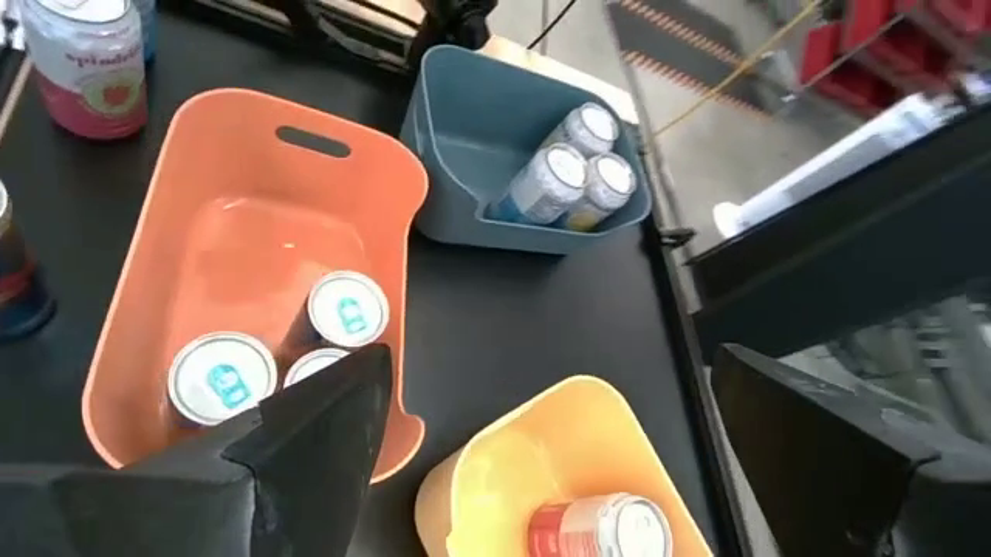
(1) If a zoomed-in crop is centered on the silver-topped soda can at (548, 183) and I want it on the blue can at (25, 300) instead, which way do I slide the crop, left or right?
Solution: left
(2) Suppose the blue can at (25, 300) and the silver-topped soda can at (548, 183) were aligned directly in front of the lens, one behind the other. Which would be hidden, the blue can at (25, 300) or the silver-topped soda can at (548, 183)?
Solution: the silver-topped soda can
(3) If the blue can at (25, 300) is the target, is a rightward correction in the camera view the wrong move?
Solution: yes
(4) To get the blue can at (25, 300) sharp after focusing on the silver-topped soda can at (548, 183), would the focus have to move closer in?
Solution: yes
